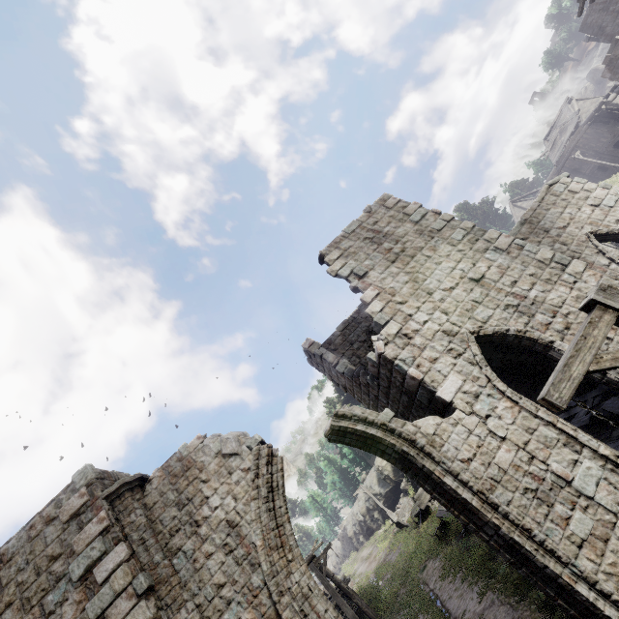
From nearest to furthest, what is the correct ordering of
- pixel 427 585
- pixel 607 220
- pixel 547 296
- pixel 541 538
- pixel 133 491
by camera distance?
pixel 541 538
pixel 133 491
pixel 547 296
pixel 607 220
pixel 427 585

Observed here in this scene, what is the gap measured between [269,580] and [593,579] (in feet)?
18.7

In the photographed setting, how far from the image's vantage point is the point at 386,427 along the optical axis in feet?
23.8

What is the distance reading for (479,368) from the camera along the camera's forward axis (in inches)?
309

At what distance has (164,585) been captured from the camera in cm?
627

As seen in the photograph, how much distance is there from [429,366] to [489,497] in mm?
3018

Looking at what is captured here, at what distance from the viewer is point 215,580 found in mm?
6301

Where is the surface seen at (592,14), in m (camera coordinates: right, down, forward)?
(25.24, -26.36, 27.61)

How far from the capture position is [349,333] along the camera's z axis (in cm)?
1548

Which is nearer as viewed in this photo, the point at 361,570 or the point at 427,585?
the point at 427,585

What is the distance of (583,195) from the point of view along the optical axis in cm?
1216

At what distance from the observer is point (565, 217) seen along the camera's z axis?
38.4ft

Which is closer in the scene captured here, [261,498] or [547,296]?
[261,498]

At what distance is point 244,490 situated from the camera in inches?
282

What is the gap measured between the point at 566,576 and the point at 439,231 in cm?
916

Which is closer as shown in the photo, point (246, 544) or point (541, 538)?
point (541, 538)

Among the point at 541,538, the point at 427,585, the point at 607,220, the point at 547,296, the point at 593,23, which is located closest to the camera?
the point at 541,538

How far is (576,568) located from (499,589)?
6.69 meters

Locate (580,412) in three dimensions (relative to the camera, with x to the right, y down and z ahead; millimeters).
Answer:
(8923, 3388, 10180)

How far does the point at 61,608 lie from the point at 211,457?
12.1 ft

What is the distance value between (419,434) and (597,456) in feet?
11.5

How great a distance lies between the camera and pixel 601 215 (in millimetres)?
11461

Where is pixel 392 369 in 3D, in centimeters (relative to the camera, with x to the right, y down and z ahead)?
(233, 171, 873)
